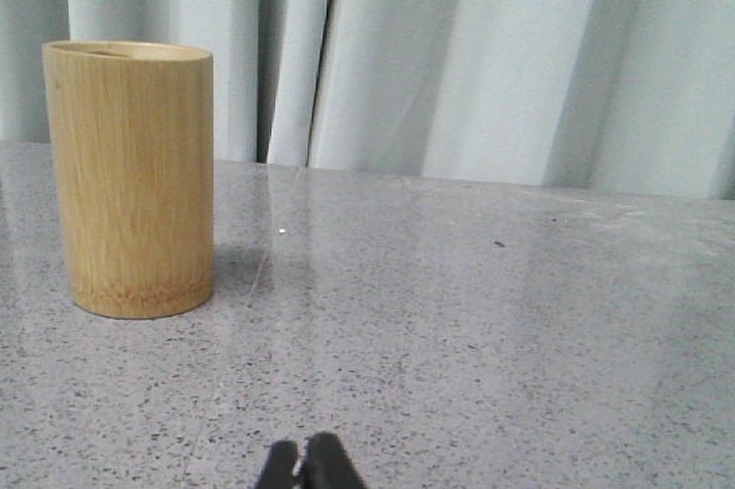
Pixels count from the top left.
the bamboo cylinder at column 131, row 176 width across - 75 mm
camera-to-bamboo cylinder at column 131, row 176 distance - 309 mm
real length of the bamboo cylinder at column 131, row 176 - 149 mm
